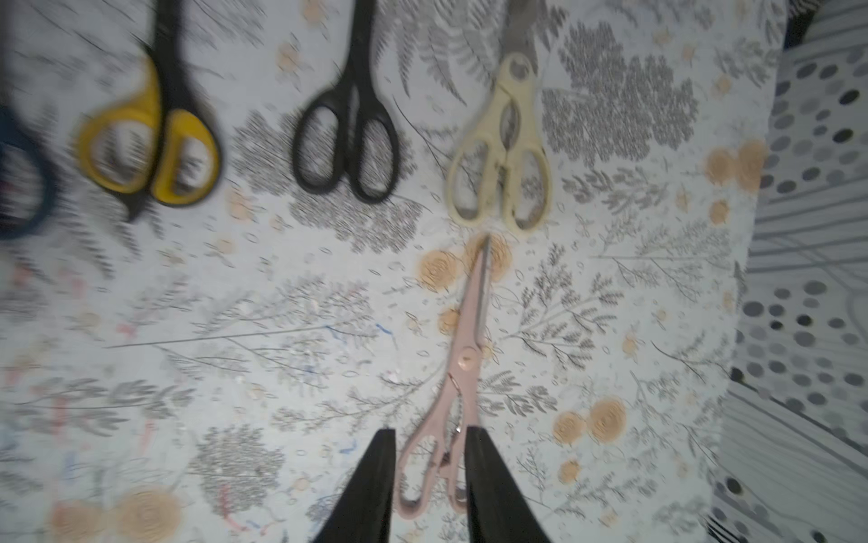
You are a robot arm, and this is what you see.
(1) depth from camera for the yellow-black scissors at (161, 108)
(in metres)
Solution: 0.179 m
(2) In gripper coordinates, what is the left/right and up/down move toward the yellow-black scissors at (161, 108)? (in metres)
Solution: left: 0.160 m / up: 0.088 m
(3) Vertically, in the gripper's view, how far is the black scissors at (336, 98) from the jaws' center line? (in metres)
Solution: up: 0.093 m
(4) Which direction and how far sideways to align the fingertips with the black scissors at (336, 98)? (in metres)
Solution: left: 0.064 m
